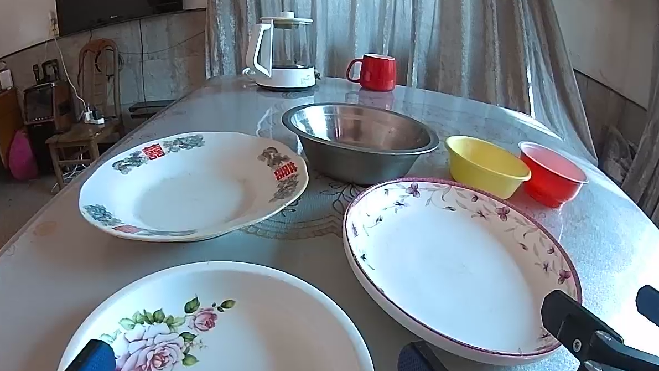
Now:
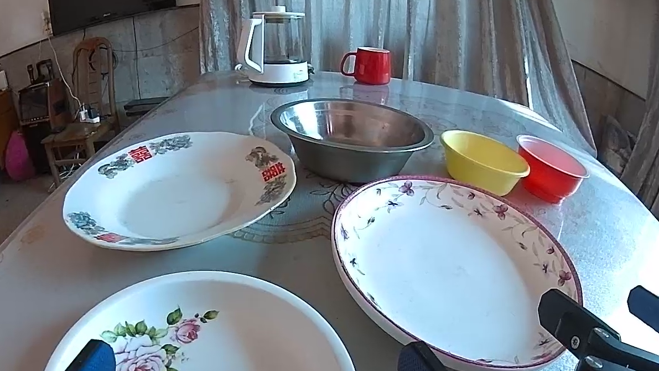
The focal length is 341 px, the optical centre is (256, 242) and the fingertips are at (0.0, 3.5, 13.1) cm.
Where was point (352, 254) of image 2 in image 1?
[362, 250]
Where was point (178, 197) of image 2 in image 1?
[191, 194]
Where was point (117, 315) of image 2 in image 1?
[134, 303]
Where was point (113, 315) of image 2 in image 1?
[131, 304]
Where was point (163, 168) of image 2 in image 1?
[176, 165]
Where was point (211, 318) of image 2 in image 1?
[228, 307]
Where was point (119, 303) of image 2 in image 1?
[137, 292]
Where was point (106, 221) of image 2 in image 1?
[122, 214]
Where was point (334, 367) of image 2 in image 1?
[350, 354]
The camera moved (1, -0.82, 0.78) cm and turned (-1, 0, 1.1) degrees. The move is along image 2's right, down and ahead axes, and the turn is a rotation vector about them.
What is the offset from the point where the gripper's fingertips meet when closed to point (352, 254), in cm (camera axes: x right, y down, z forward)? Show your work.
Same point in image 1: (362, 250)
Lens distortion: small
Corrected for the turn = (362, 250) rotated by (1, 0, -1.1) degrees = (362, 242)
Shift in y = 242 - 254 = -12 px
Pixels from centre = 242 - 242 = 0 px
Depth = (focal length * move down - pixels from centre * move ahead) / shift = (341 * (-0.82) - 0 * 0.78) / (-12) = (-279.62 - 0) / (-12) = -279.62 / (-12) = 23.3 cm
Right of the camera: about 6.8 cm
Down from the camera: about 0.9 cm
From the fingertips = (right, down, depth) - fingertips = (6.8, 0.9, 23.3) - (0.0, 3.5, 13.1) = (6.8, -2.6, 10.2) cm
Would closing now pinch that exact spot? no
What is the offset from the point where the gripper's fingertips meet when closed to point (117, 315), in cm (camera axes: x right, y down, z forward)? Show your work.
Same point in image 1: (134, 303)
Lens distortion: too large to triangulate
Depth by eye: about 17.9 cm
Right of the camera: about -7.9 cm
Down from the camera: about 4.1 cm
From the fingertips = (right, down, depth) - fingertips = (-7.9, 4.1, 17.9) - (0.0, 3.5, 13.1) = (-7.9, 0.6, 4.8) cm
Would closing now pinch that exact spot? no
